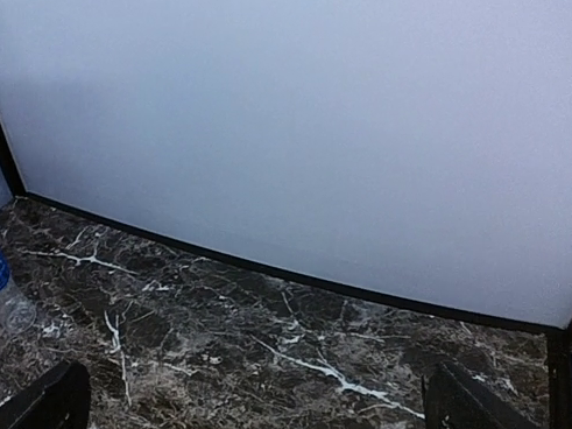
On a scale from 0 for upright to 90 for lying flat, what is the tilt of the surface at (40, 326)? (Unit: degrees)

90°

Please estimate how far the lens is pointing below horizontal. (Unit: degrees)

38°

